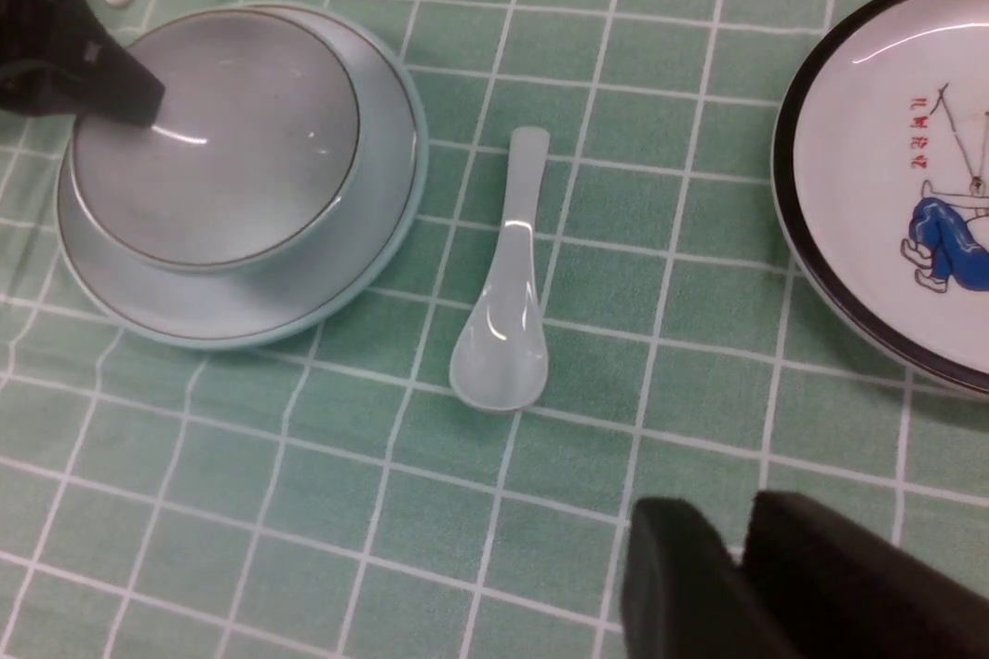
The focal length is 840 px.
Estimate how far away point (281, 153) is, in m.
0.353
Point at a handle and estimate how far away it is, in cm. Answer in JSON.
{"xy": [531, 139], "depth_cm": 38.3}
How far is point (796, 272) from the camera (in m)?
0.350
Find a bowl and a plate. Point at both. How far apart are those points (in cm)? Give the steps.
Bowl: pixel (213, 187), depth: about 35.5 cm
Plate: pixel (879, 167), depth: about 35.1 cm
Offset in the image plane: about 27.7 cm
Depth offset = 35.5 - 35.1 = 0.4 cm
Straight-line distance = sqrt(offset in the image plane^2 + depth offset^2) = sqrt(27.7^2 + 0.4^2) = 27.7 cm
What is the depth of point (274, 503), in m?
0.358
